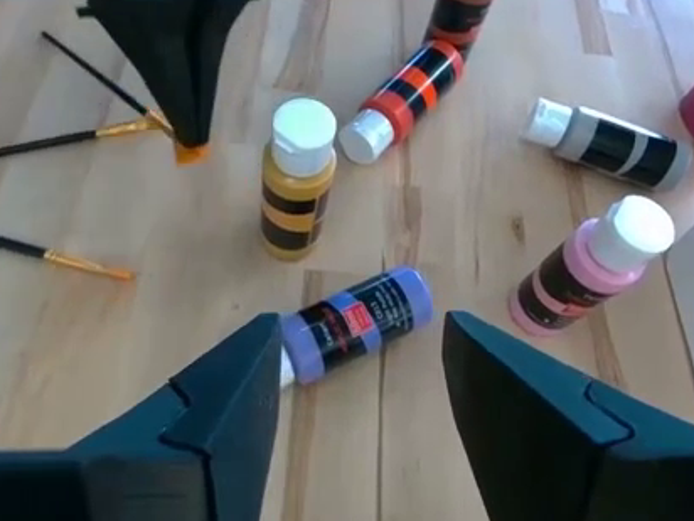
Prompt: depth check: the mustard bottle at (297, 184) vs the paintbrush at (7, 149), which is farther
1. the mustard bottle
2. the paintbrush
Response: 2. the paintbrush

Prompt: ok so the surface at (347, 34) and the surface at (555, 314), which one is further away from the camera in this shot
1. the surface at (347, 34)
2. the surface at (555, 314)
Response: 1. the surface at (347, 34)

Prompt: What is the direct line distance between the mustard bottle at (297, 184) and the paintbrush at (7, 149)?
1. 7 inches
2. 4 inches
Response: 1. 7 inches

Prompt: Distance of the surface at (656, 36) from the lens?
1. 2 inches
2. 17 inches
3. 9 inches
4. 4 inches
Response: 2. 17 inches

